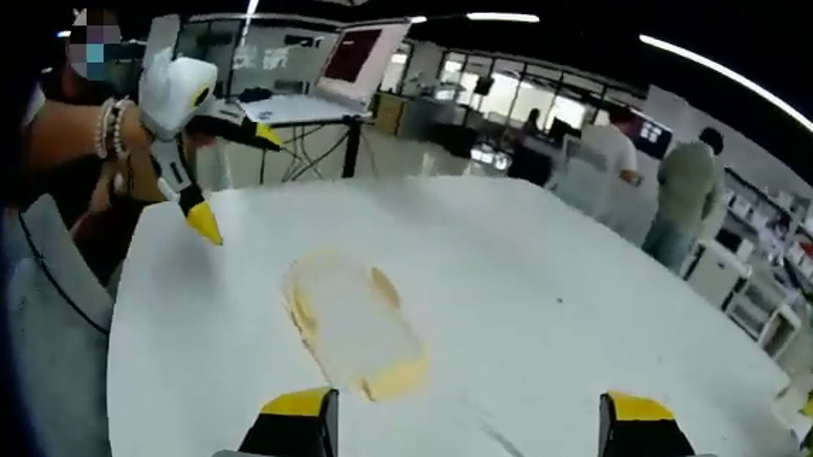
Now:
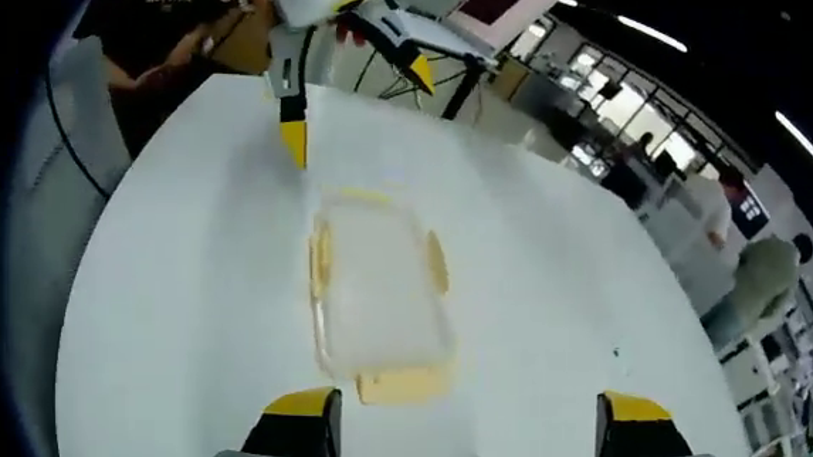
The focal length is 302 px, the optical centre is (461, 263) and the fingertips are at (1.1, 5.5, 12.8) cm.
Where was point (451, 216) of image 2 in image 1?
[384, 252]
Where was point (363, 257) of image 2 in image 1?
[331, 304]
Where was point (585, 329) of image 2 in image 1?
[534, 300]
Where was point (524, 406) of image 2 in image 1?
[503, 371]
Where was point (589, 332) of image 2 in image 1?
[539, 301]
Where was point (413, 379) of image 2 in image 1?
[403, 373]
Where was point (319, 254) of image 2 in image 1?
[301, 312]
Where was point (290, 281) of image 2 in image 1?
[281, 339]
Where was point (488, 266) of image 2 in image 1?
[429, 278]
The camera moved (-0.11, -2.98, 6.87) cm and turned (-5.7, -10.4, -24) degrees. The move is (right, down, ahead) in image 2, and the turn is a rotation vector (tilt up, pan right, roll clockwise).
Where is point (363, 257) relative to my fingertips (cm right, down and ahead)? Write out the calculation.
In image 1: (331, 304)
Lens distortion: too large to triangulate
Estimated depth: about 25.2 cm
Right of the camera: about -8.5 cm
Down from the camera: about -0.5 cm
Offset = (right, down, depth) - fingertips = (-8.5, -0.5, 25.2) - (1.1, 5.5, 12.8) = (-9.6, -6.0, 12.4) cm
Is that point where the fingertips would close? no
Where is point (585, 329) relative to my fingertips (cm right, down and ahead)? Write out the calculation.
In image 1: (534, 300)
Lens distortion: too large to triangulate
Estimated depth: about 34.7 cm
Right of the camera: about 15.4 cm
Down from the camera: about 8.3 cm
Offset = (right, down, depth) - fingertips = (15.4, 8.3, 34.7) - (1.1, 5.5, 12.8) = (14.3, 2.8, 21.9) cm
Is that point where the fingertips would close? no
